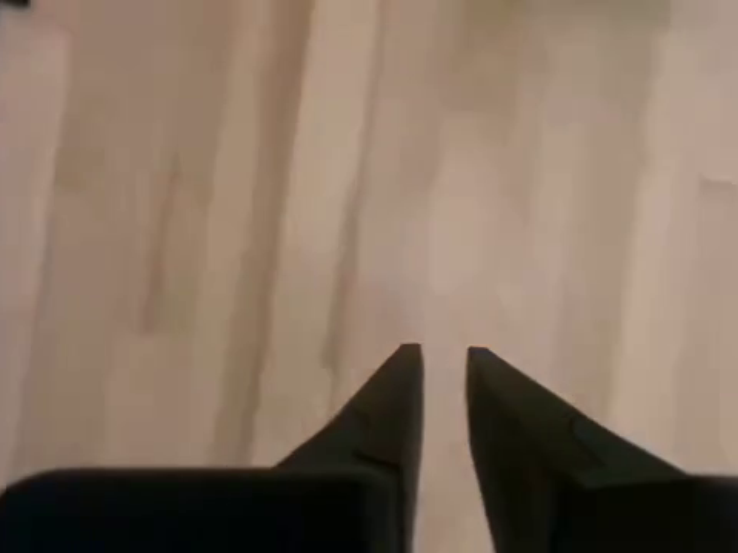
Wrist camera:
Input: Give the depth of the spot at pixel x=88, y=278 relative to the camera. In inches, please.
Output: 12.3 inches
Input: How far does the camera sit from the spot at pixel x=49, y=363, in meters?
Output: 0.311 meters
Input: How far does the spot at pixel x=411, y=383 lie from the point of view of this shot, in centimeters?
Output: 8.5 centimeters
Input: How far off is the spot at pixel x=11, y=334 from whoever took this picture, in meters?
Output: 0.310 meters
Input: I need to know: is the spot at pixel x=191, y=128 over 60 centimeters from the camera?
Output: Nope
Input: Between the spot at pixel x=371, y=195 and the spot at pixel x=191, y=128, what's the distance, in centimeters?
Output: 11.8 centimeters
